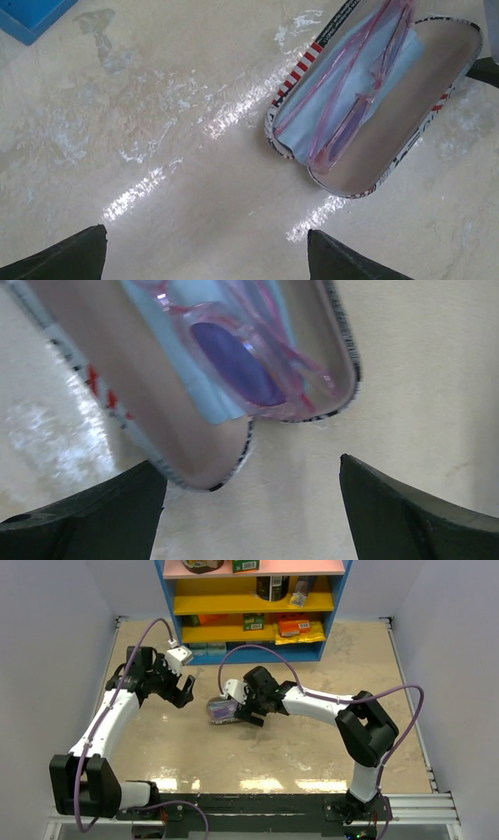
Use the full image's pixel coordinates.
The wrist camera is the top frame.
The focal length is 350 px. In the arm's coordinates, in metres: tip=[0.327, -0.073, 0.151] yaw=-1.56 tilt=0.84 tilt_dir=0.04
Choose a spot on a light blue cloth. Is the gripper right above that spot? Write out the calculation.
Light blue cloth: pixel (327, 64)
Spot straight below the gripper: (216, 207)
Offset right in the image ≈ 0.080 m
Offset up in the image ≈ 0.108 m
Image right, in the arm's axes = (cos(yaw), sin(yaw)) = (cos(-1.56), sin(-1.56)) = (0.011, -1.000)
Image up, in the arm's axes = (-sin(yaw), cos(yaw)) = (1.000, 0.011)
Move = offset right · image right + offset up · image up = 0.080 · (0.011, -1.000) + 0.108 · (1.000, 0.011) = (0.109, -0.079) m
New position = tip + move = (0.327, -0.073) + (0.109, -0.079) = (0.436, -0.152) m
Length of the move = √(0.109² + (-0.079)²) = 0.135 m
Lined up (within 0.02 m)? 0.135 ≥ 0.02, so no
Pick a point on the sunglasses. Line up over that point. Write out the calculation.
Sunglasses: pixel (358, 83)
Spot straight below the gripper: (216, 207)
Offset right in the image ≈ 0.109 m
Offset up in the image ≈ 0.098 m
Image right, in the arm's axes = (cos(yaw), sin(yaw)) = (cos(-1.56), sin(-1.56)) = (0.011, -1.000)
Image up, in the arm's axes = (-sin(yaw), cos(yaw)) = (1.000, 0.011)
Move = offset right · image right + offset up · image up = 0.109 · (0.011, -1.000) + 0.098 · (1.000, 0.011) = (0.099, -0.108) m
New position = tip + move = (0.327, -0.073) + (0.099, -0.108) = (0.426, -0.181) m
Length of the move = √(0.099² + (-0.108)²) = 0.147 m
Lined up before moving (within 0.02 m)? 0.147 ≥ 0.02, so no
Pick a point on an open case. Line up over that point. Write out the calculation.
Open case: pixel (441, 49)
Spot straight below the gripper: (216, 207)
Offset right in the image ≈ 0.174 m
Offset up in the image ≈ 0.127 m
Image right, in the arm's axes = (cos(yaw), sin(yaw)) = (cos(-1.56), sin(-1.56)) = (0.011, -1.000)
Image up, in the arm's axes = (-sin(yaw), cos(yaw)) = (1.000, 0.011)
Move = offset right · image right + offset up · image up = 0.174 · (0.011, -1.000) + 0.127 · (1.000, 0.011) = (0.129, -0.173) m
New position = tip + move = (0.327, -0.073) + (0.129, -0.173) = (0.456, -0.246) m
Length of the move = √(0.129² + (-0.173)²) = 0.216 m
Lined up before moving (within 0.02 m)? 0.216 ≥ 0.02, so no
